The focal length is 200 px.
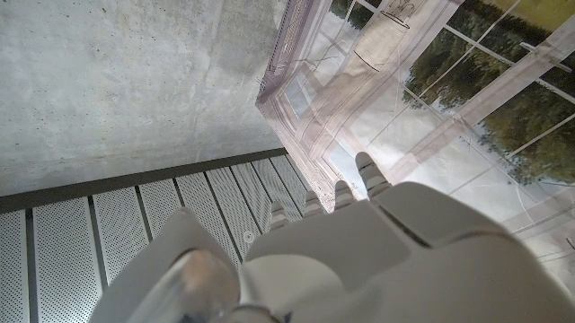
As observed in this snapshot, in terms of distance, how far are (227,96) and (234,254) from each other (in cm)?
86.5

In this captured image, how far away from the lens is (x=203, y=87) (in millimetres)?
1011

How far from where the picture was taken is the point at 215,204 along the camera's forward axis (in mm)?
1331

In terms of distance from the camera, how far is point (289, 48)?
2.769ft

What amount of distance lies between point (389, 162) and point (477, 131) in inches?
6.76

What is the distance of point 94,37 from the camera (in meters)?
0.658

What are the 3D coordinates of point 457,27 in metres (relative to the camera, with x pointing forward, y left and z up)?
(0.427, -0.373, 0.273)

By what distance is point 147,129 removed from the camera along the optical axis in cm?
102.6

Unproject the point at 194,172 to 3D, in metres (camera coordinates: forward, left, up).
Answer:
(1.383, 0.613, -0.041)

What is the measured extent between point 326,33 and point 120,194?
1266 mm

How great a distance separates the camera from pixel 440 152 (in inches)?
16.86

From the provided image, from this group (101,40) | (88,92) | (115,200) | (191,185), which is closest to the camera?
(101,40)

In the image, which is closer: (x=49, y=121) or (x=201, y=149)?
(x=49, y=121)

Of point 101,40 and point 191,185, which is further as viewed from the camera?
point 191,185

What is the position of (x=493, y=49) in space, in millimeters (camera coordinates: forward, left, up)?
(390, -410, 209)

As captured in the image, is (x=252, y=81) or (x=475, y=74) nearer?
(x=475, y=74)

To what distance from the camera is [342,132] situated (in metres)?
0.613

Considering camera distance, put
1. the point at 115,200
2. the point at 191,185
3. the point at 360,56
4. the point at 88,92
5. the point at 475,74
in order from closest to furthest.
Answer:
1. the point at 475,74
2. the point at 360,56
3. the point at 88,92
4. the point at 115,200
5. the point at 191,185

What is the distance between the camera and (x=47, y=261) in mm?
860

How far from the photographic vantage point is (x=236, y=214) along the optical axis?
136.0 centimetres

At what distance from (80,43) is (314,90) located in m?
0.786

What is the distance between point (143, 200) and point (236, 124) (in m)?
0.690

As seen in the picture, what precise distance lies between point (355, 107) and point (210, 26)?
2.183 ft
